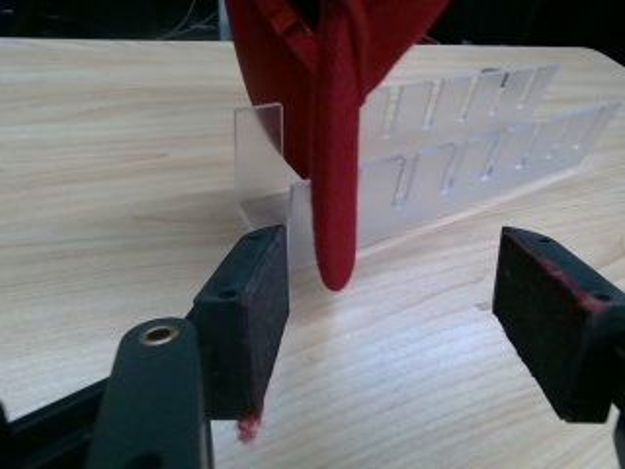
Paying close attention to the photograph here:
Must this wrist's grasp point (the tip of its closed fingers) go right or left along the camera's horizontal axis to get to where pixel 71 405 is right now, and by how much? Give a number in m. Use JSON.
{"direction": "left", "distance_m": 0.055}

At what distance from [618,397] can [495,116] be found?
1.089ft

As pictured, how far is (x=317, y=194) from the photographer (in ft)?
0.363

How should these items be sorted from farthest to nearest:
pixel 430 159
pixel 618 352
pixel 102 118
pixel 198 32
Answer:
pixel 198 32 > pixel 102 118 > pixel 430 159 > pixel 618 352

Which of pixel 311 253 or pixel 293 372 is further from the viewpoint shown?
pixel 311 253

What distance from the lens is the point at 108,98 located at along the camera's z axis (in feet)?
1.104

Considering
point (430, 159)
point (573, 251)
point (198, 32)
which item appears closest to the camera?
point (430, 159)

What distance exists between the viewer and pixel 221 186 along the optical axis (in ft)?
0.934

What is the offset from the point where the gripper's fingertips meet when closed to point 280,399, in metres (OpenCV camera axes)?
(-0.034, 0.068, 0.081)

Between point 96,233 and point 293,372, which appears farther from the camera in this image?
point 96,233

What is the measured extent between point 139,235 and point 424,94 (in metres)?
0.206

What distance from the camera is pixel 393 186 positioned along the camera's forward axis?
23.2cm

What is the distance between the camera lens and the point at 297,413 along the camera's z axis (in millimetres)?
188

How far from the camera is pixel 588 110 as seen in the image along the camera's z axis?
29.2 centimetres

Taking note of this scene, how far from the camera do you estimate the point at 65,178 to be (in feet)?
0.891

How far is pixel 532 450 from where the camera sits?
185mm

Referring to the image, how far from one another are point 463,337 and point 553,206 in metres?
0.161

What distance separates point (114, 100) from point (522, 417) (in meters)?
0.347

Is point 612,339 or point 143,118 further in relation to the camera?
point 143,118

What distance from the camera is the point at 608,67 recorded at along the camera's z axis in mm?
550

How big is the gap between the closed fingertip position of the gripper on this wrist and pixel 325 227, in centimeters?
2.1

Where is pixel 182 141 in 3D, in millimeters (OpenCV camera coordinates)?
(-92, -67, 313)

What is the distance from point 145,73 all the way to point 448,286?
30.3 cm

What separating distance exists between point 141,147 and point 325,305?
0.175m

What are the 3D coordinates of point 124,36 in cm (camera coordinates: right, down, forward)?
(-66.3, -70.3, 155.8)

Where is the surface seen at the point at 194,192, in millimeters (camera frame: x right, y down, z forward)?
(-75, -27, 277)

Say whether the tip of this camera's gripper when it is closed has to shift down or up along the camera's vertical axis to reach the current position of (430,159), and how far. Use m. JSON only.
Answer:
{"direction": "up", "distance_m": 0.048}
